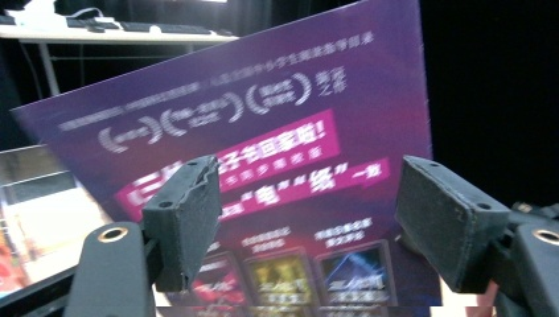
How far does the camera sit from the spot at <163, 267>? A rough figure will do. 71 mm.
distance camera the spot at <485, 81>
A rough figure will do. 1021 mm.
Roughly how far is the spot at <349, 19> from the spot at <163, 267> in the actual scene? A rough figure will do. 116 mm.
